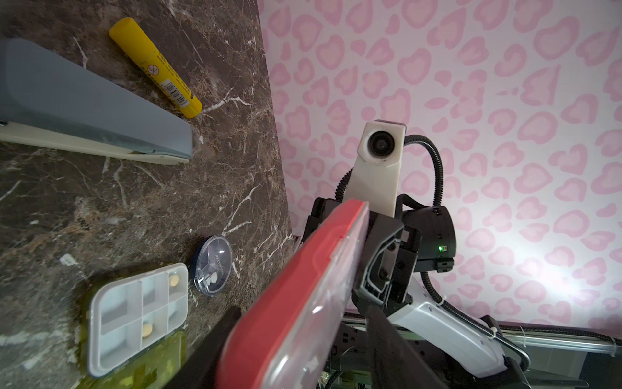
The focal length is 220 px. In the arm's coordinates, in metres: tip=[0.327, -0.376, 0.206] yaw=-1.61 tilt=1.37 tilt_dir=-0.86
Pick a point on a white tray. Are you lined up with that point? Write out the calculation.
White tray: at (137, 300)
Where the gripper would land if it went straight down: (27, 296)
Error right in the image: about 0.065 m
Error up in the image: about -0.012 m
Image right, in the arm's axes = (cos(yaw), sin(yaw)) = (cos(-1.61), sin(-1.61)) = (-0.039, -0.999)
Image up, in the arm's axes = (-sin(yaw), cos(yaw)) = (0.999, -0.039)
Move = error right * image right + error up * image up = 0.065 * (-0.039, -0.999) + (-0.012) * (0.999, -0.039) = (-0.015, -0.064) m
Target = tip + move = (0.327, -0.376) + (-0.015, -0.064) = (0.312, -0.440) m
Length of the move = sqrt((-0.015)^2 + (-0.064)^2) = 0.066 m
Lined up (within 0.02 m)? 0.066 >= 0.02, so no
